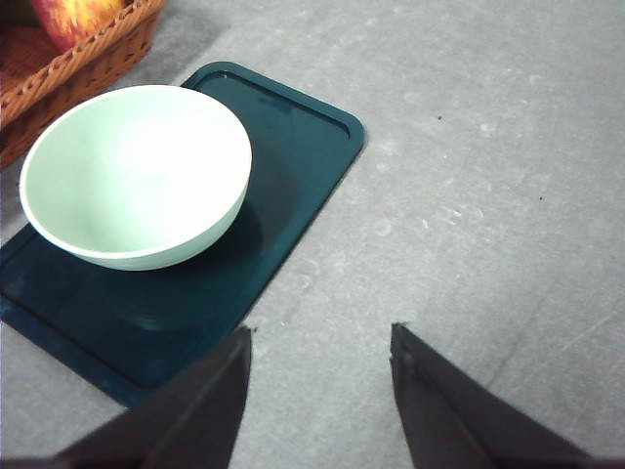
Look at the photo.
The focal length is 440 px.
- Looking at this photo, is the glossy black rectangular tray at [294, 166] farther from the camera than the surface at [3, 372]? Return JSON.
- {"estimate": true}
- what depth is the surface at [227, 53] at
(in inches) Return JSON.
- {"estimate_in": 16.5}
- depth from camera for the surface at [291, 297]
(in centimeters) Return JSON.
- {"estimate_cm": 29.5}
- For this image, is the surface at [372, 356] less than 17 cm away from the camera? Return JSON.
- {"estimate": false}
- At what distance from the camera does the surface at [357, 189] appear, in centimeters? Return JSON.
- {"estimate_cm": 34.3}
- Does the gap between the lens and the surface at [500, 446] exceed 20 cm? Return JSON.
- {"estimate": false}
